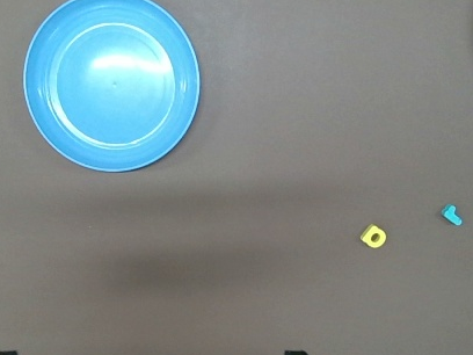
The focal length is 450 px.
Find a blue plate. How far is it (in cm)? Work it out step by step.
Position in the image: (111, 80)
Edges: (48, 17), (175, 144)
Size in the image = sqrt((175 - 48)**2 + (144 - 17)**2) = 180 px
Real size ~ 19.8 cm
Distance = focal length * real size / size in the image = 450 * 19.8 / 180 = 49.5 cm
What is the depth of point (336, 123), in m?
0.529
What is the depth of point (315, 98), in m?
0.524
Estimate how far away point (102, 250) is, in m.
0.565
